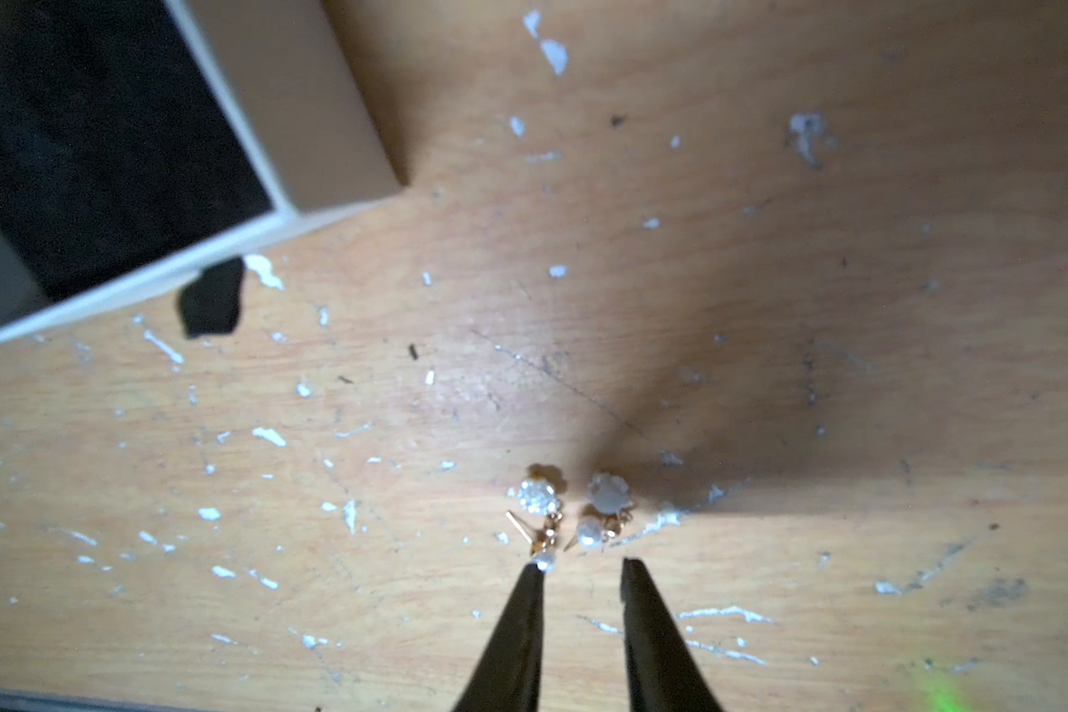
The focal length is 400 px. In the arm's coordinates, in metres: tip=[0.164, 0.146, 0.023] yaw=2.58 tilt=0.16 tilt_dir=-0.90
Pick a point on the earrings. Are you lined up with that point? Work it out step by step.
Earrings: at (539, 496)
Spot straight below the gripper: (580, 530)
Error right in the image ~ -0.011 m
Error up in the image ~ 0.008 m
Image right, in the arm's axes = (cos(yaw), sin(yaw)) = (cos(2.58), sin(2.58)) = (-0.846, 0.533)
Image up, in the arm's axes = (-sin(yaw), cos(yaw)) = (-0.533, -0.846)
Move = error right * image right + error up * image up = -0.011 * (-0.846, 0.533) + 0.008 * (-0.533, -0.846) = (0.005, -0.013) m
New position = tip + move = (0.164, 0.146) + (0.005, -0.013) = (0.169, 0.133) m
Length of the move = sqrt(0.005**2 + (-0.013)**2) = 0.014 m
Lined up (within 0.02 m)? 0.014 < 0.02, so yes
